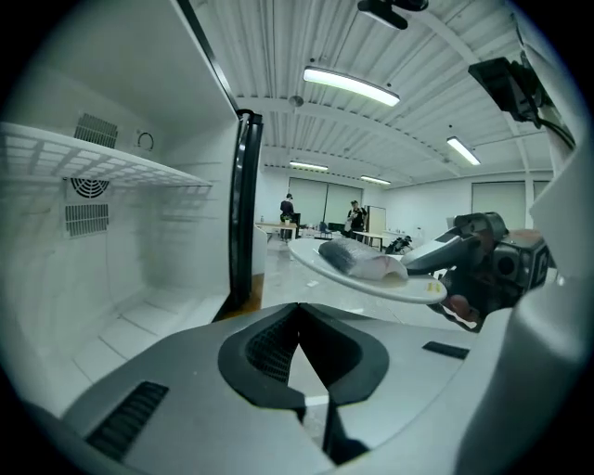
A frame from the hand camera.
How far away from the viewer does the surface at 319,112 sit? 2524 millimetres
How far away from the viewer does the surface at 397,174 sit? 5290 millimetres
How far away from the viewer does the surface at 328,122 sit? 3125 millimetres
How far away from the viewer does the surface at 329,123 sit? 3153 millimetres
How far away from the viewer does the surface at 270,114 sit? 2964 millimetres
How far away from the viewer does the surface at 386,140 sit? 3268 millimetres
